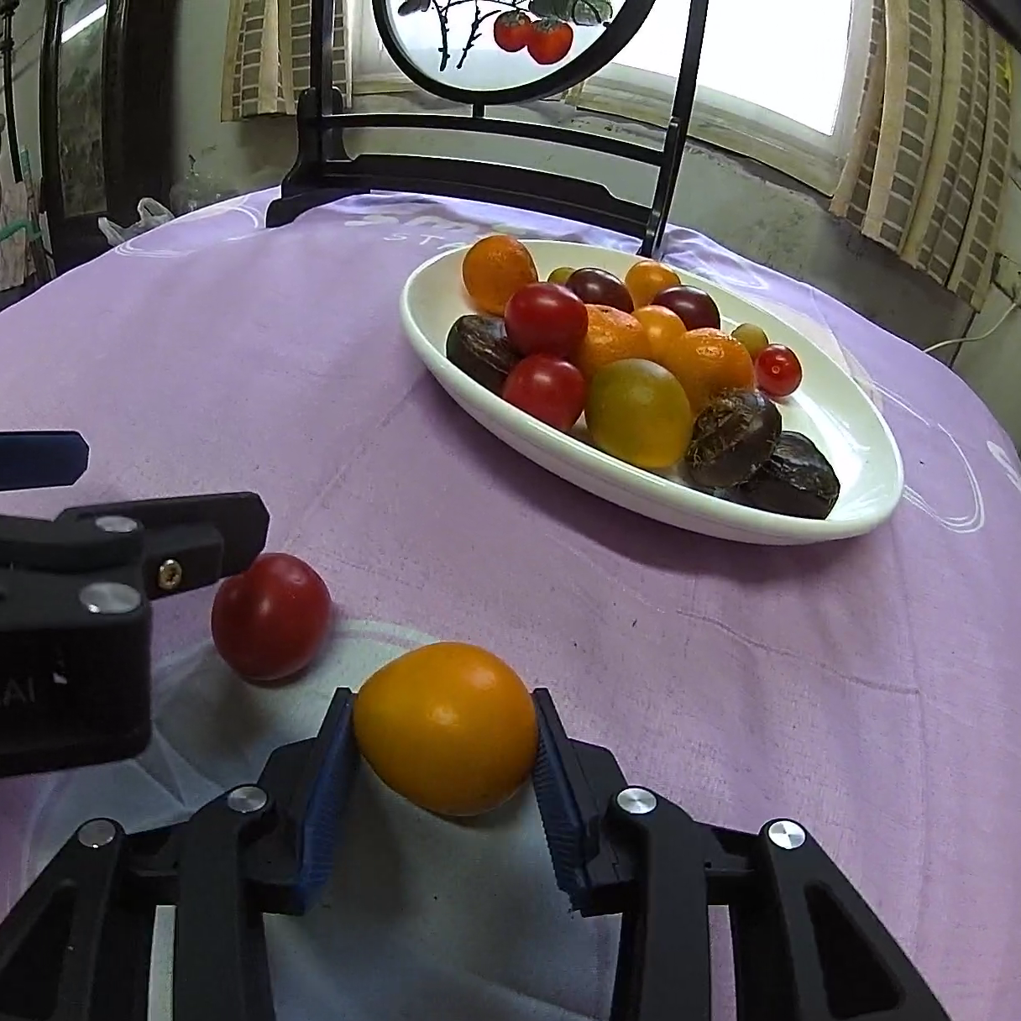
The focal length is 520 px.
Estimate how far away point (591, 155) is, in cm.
72.8
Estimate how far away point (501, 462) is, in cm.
18.4
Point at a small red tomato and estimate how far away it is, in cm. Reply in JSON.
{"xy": [541, 384], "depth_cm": 16.2}
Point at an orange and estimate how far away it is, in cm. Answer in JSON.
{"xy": [442, 721], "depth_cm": 9.5}
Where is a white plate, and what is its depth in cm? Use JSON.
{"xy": [829, 407], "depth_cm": 21.6}
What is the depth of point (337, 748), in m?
0.095
